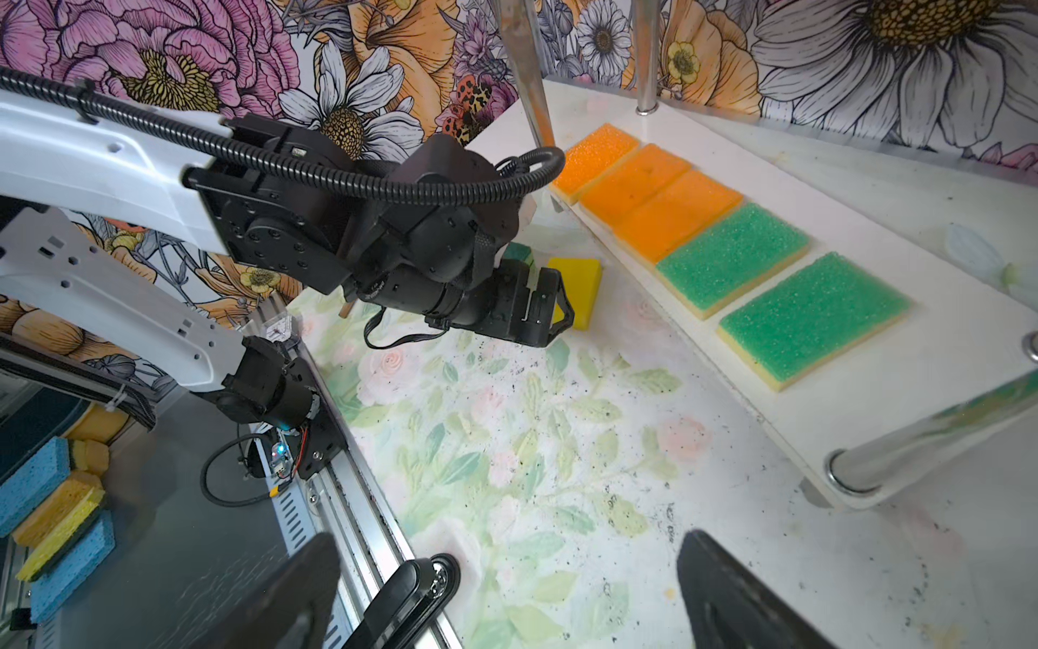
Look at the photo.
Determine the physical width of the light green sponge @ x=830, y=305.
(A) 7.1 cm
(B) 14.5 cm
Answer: A
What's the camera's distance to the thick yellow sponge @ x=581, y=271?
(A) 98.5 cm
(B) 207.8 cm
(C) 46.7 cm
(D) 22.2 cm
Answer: C
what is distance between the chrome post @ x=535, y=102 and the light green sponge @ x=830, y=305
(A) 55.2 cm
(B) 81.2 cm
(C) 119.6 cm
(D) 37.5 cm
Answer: D
